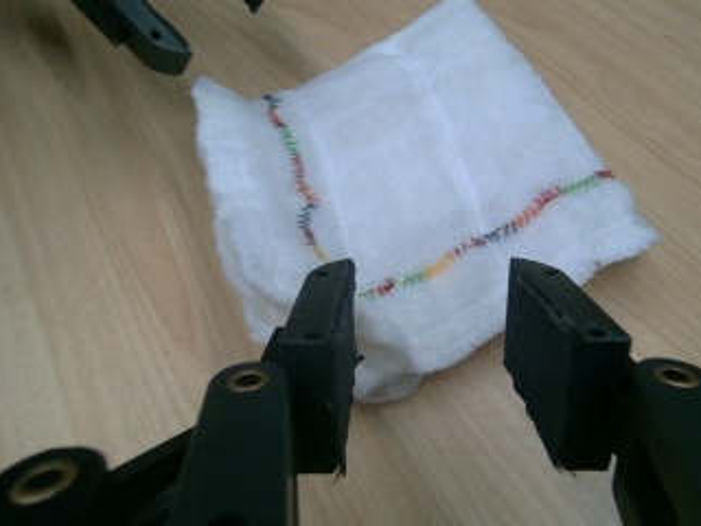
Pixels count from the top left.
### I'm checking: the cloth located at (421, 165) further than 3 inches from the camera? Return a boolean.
True

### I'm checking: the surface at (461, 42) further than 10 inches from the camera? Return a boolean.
False

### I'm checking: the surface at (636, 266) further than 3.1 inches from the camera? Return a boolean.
True

